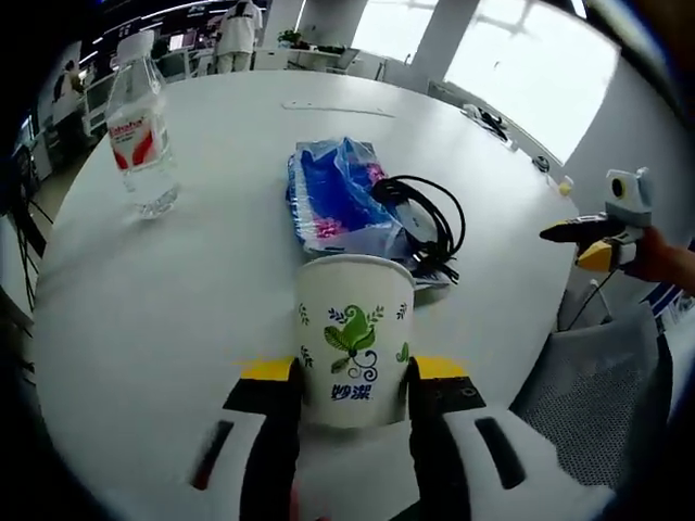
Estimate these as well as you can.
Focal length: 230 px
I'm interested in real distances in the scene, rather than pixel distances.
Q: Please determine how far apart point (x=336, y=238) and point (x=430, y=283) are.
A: ~88 mm
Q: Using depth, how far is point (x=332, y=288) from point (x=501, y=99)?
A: ~2830 mm
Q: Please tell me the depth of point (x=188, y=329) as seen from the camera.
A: ~122 mm
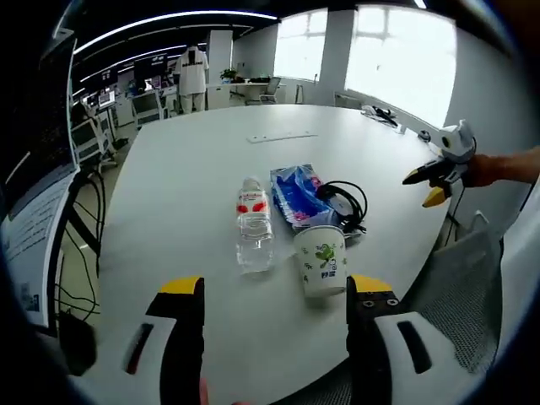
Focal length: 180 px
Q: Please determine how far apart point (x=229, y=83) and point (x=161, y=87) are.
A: ~1328 mm
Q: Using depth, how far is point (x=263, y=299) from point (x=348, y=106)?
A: ~2675 mm
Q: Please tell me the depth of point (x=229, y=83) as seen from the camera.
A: ~2843 mm
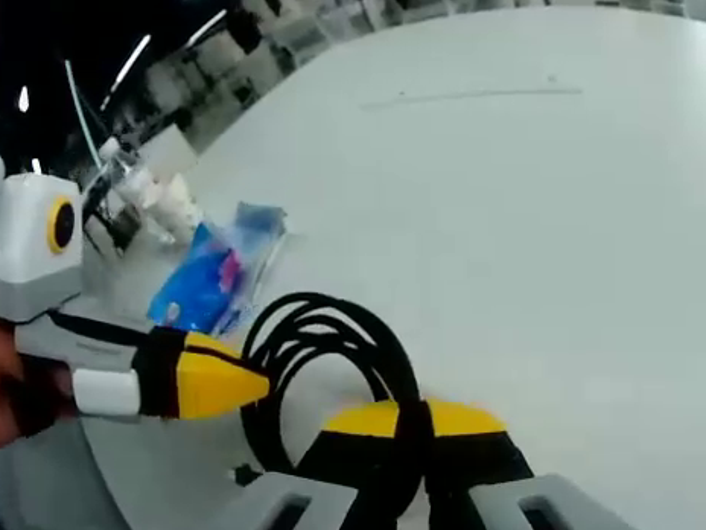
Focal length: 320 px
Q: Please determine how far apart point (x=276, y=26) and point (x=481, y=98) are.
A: ~3092 mm
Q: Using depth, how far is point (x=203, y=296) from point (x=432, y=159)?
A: ~235 mm
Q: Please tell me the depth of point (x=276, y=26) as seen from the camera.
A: ~2406 mm
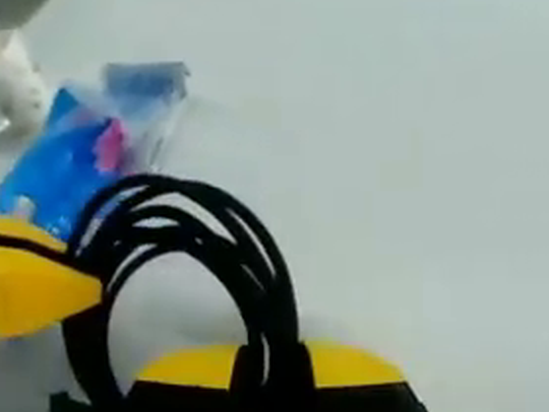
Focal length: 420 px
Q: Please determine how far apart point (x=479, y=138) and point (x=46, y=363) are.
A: ~249 mm
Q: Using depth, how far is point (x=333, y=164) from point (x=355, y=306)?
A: ~73 mm
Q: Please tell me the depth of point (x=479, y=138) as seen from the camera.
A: ~179 mm
